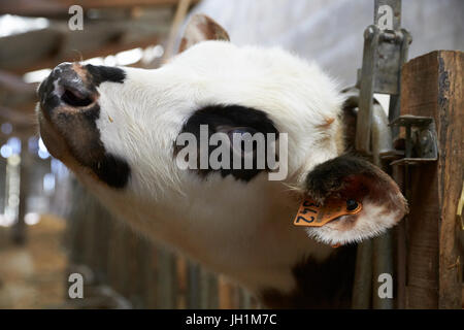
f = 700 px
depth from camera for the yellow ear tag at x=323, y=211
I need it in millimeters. ~716 mm.
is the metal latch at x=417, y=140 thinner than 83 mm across Yes.
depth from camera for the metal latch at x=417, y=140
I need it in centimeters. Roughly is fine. ~72 cm.
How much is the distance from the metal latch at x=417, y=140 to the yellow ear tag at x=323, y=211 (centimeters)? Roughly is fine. ~12 cm.
